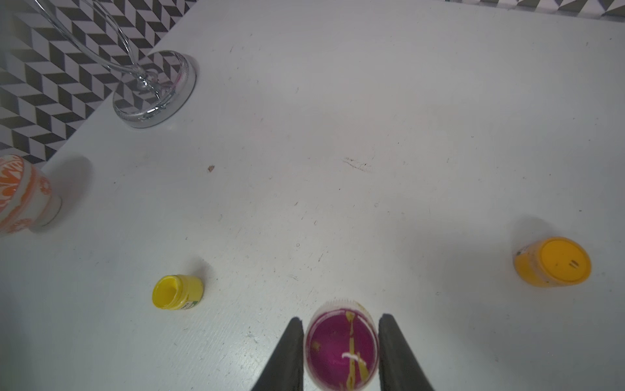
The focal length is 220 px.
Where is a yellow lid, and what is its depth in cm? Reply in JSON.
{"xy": [565, 259], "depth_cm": 16.5}
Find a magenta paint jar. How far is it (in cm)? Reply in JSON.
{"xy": [341, 344], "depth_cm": 9.5}
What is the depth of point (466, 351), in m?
0.18
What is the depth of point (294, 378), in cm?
7.3
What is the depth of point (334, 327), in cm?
9.6
